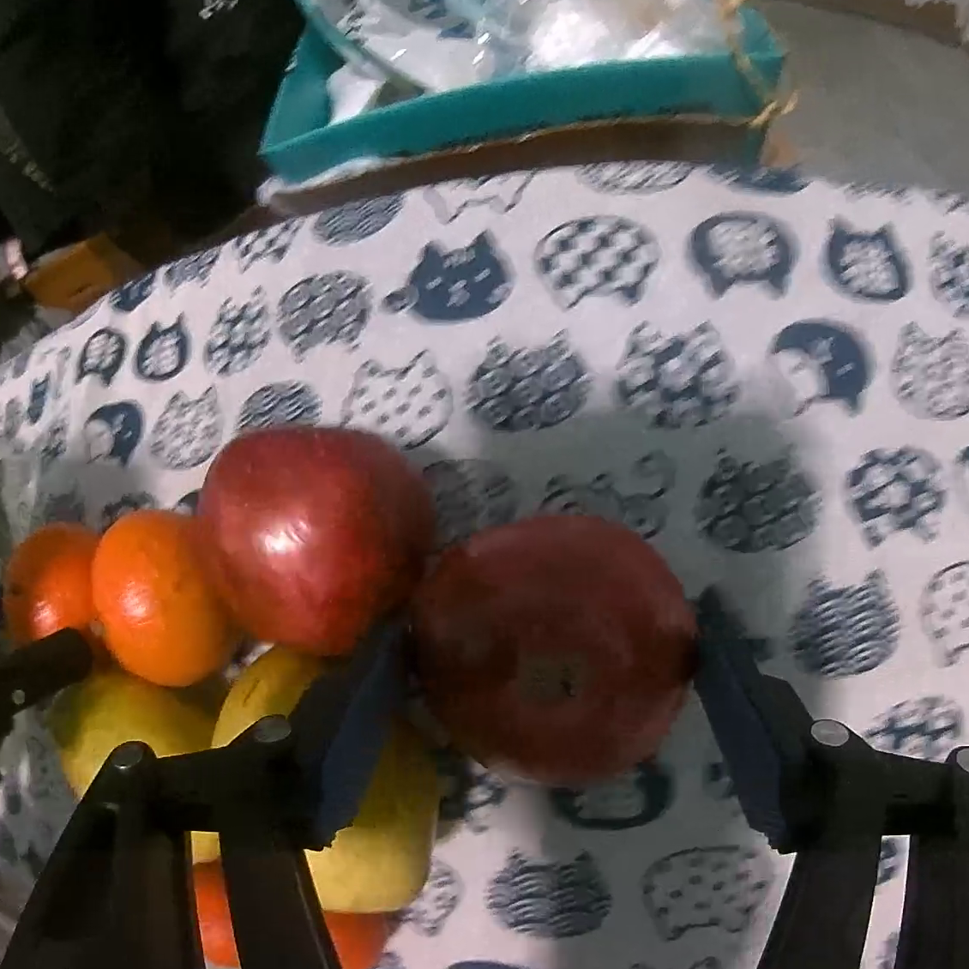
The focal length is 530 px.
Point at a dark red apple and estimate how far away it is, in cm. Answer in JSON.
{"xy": [556, 634], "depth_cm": 10.5}
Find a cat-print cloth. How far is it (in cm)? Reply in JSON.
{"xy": [905, 420], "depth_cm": 15.8}
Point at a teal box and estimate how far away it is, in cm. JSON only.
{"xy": [299, 146], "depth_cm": 26.1}
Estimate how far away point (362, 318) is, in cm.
18.6
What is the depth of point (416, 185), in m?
0.313
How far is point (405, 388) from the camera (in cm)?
18.3
